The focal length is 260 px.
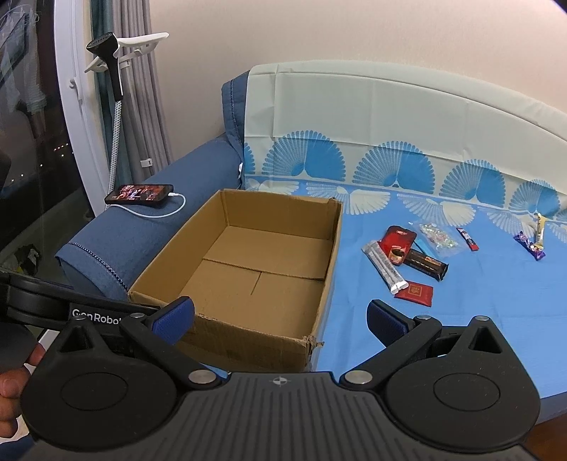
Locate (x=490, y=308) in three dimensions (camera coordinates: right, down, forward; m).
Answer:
(0.433, 0.149, 0.412)

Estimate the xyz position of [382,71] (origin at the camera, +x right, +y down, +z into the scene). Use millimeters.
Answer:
(306, -505, 650)

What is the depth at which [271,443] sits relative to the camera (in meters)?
0.037

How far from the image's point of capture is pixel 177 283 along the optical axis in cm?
46.5

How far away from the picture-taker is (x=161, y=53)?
2.896 feet

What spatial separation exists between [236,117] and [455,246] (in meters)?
0.758

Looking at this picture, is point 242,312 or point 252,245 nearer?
point 242,312

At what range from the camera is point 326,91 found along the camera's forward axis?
2.358 ft

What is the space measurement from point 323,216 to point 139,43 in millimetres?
785

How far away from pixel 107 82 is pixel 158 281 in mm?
840

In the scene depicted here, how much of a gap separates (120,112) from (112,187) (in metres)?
0.270

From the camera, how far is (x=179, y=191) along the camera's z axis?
0.579m

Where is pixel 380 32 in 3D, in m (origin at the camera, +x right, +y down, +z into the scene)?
(0.336, -0.702, 0.660)

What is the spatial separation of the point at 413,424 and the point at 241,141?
2.898ft

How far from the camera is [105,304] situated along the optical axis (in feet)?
0.397

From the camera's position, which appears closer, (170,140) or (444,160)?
(444,160)

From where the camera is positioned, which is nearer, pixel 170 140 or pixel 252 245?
pixel 252 245

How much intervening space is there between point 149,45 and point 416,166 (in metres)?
0.949

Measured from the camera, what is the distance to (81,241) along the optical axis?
39.1 cm

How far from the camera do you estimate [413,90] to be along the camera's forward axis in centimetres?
64.6

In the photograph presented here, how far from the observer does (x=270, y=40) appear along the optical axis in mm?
778

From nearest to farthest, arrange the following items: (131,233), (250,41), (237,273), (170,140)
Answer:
(131,233), (237,273), (250,41), (170,140)

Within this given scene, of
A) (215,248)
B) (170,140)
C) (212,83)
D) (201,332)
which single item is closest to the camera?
(201,332)
